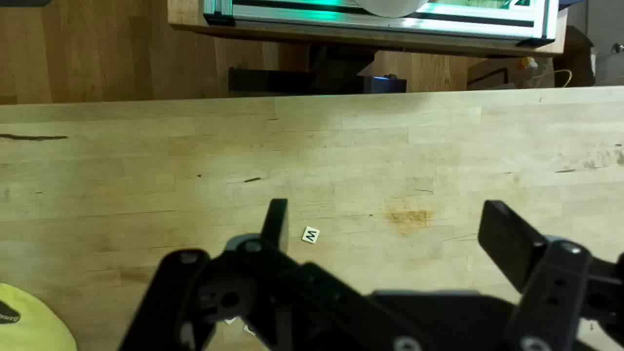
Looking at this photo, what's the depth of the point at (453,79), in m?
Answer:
roughly 1.412 m
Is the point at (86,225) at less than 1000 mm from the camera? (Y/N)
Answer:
Y
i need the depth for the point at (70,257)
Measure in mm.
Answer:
roughly 451 mm
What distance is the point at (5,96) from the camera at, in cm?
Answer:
roughly 122.5 cm
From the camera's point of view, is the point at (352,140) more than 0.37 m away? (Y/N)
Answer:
Y
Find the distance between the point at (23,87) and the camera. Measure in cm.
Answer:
roughly 122.7 cm
